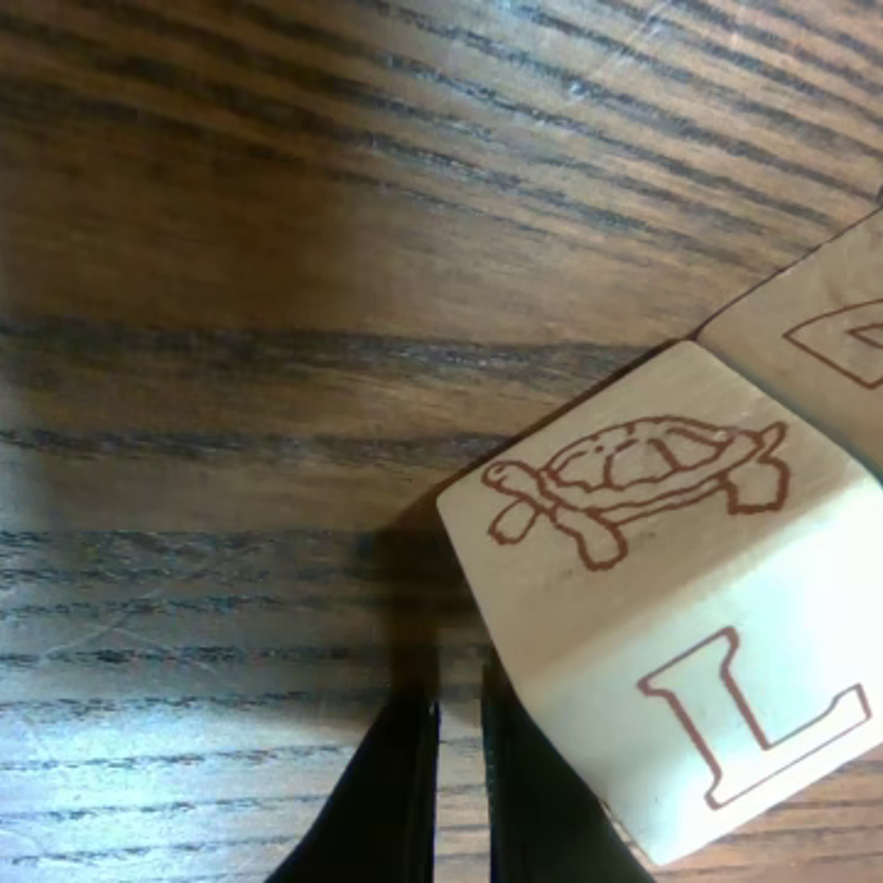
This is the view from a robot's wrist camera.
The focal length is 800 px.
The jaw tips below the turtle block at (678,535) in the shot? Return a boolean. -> True.
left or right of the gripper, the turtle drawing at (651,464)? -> Right.
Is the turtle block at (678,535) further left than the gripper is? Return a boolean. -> False
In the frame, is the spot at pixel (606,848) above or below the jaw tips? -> Below.
